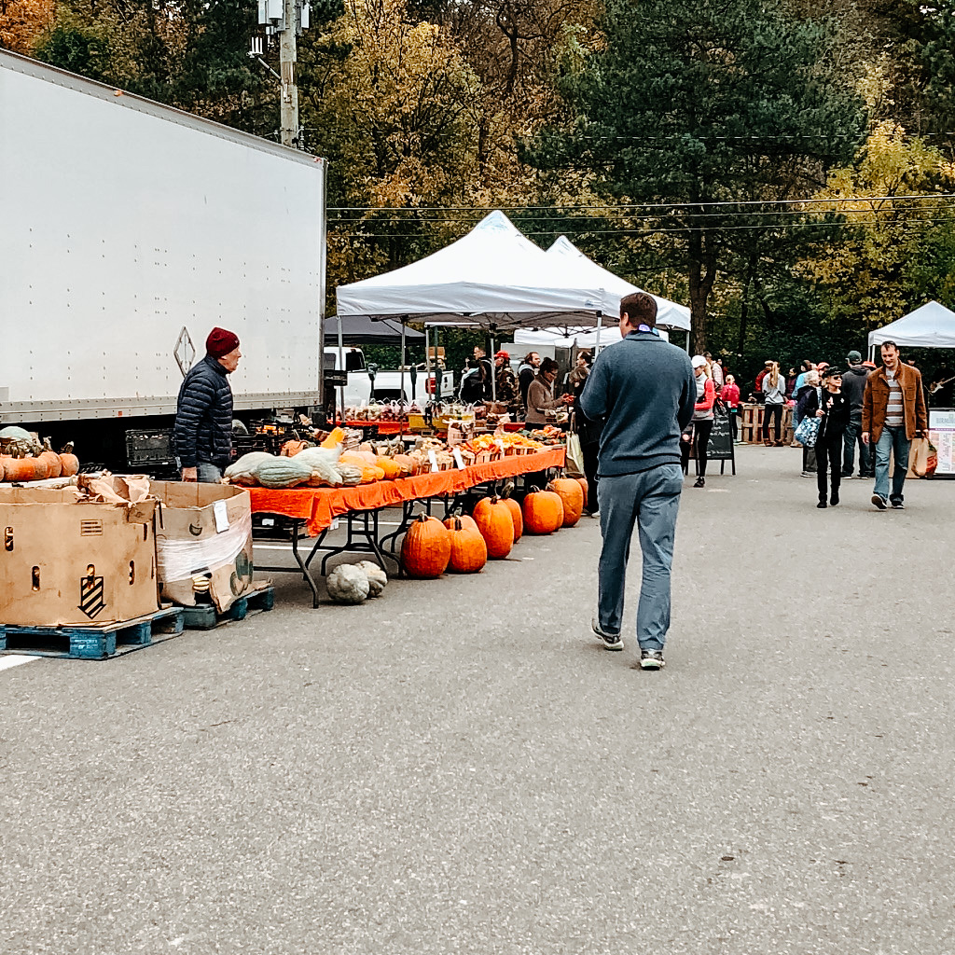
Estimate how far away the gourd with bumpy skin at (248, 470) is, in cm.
997.7
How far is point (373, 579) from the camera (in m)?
10.44
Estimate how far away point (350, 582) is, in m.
9.99
